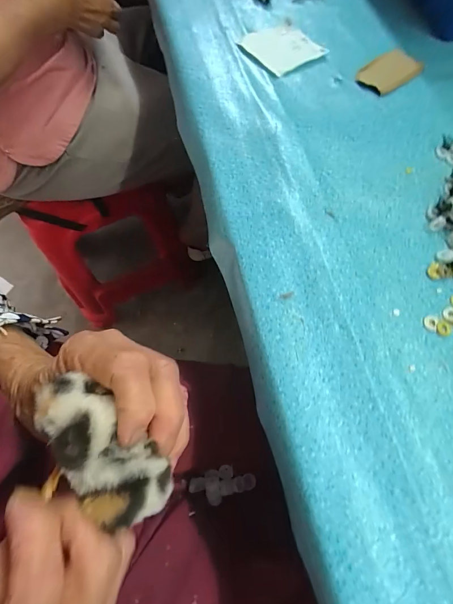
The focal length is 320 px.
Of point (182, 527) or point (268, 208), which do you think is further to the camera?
point (182, 527)

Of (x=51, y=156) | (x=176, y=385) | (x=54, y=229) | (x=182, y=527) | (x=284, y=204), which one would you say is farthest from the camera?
(x=54, y=229)

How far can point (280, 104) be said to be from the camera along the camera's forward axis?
1.096ft

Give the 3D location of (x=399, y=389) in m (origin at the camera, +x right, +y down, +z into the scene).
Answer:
(0.122, 0.062, 0.229)

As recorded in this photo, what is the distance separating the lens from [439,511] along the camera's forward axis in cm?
20.0

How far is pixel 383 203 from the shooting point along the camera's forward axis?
0.289 m

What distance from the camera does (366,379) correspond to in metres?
0.231

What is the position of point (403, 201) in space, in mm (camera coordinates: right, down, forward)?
(159, -90, 289)

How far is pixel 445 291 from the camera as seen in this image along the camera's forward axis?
0.257 m

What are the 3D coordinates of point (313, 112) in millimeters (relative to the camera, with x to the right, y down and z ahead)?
(90, -195, 333)

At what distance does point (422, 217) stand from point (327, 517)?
0.818 feet

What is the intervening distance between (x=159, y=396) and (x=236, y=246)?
14.8 centimetres

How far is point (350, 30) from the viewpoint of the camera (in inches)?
15.16

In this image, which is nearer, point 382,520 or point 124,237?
point 382,520

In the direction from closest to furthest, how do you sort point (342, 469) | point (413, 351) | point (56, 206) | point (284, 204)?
point (342, 469), point (413, 351), point (284, 204), point (56, 206)

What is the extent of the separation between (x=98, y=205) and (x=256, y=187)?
0.485 m

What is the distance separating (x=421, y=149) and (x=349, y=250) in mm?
142

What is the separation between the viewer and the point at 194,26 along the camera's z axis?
39.1 centimetres

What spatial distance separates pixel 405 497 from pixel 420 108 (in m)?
0.356

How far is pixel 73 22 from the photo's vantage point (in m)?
0.442

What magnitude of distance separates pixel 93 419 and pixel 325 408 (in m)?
0.150

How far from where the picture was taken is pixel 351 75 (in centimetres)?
35.8
